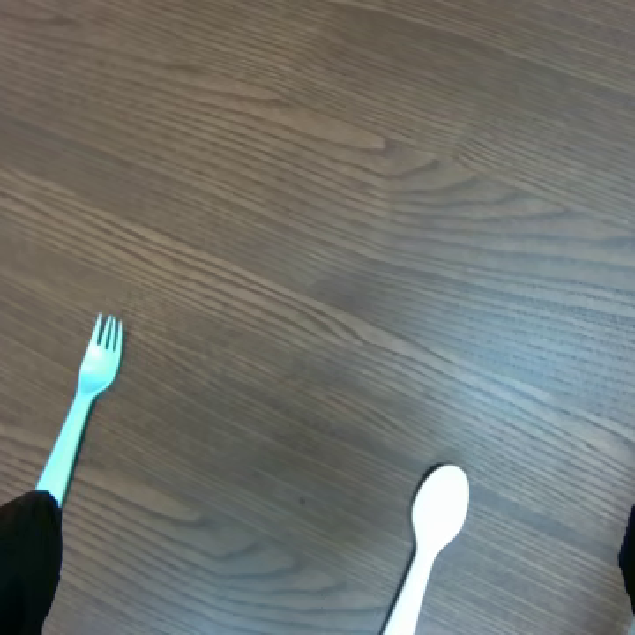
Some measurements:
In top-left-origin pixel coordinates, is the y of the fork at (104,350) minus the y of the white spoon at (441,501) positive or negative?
negative
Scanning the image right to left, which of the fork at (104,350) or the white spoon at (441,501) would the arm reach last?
the fork
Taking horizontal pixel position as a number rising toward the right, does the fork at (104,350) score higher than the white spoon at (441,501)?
no
